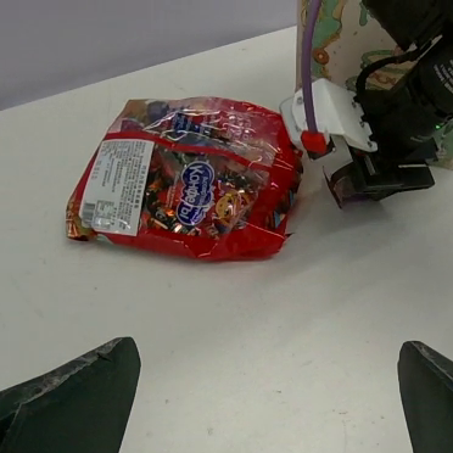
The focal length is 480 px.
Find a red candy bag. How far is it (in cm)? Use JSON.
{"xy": [188, 177], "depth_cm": 48.0}
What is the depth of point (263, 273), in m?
0.48
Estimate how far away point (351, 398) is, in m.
0.41
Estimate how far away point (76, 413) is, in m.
0.11
